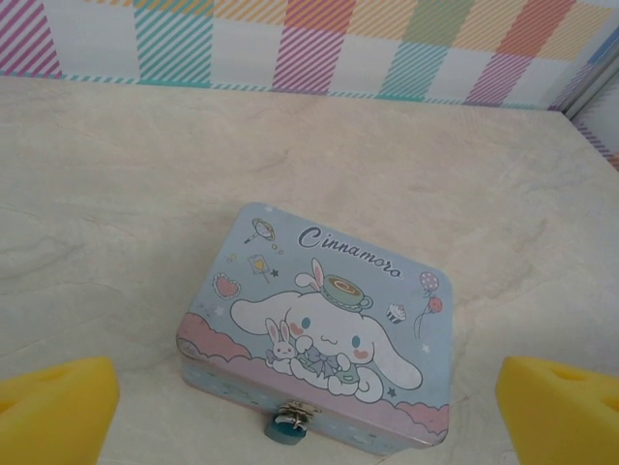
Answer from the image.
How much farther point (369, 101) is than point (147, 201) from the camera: 20.5cm.
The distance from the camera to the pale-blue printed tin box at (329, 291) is 26.4cm.
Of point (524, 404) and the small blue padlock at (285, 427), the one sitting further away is the small blue padlock at (285, 427).
